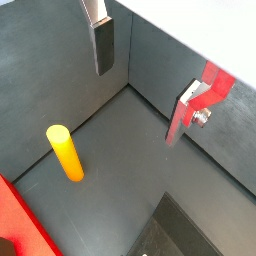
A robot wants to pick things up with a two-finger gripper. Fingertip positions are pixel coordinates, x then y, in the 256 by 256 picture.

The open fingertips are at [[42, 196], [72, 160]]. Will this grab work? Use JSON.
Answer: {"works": false, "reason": "finger_hits_object"}

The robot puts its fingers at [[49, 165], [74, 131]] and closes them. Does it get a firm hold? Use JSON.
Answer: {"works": true}

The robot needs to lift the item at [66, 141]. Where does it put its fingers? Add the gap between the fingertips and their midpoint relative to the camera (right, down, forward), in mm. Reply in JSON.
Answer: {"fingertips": [[49, 159], [78, 138]], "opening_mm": 49, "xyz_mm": [-95, 23, 245]}

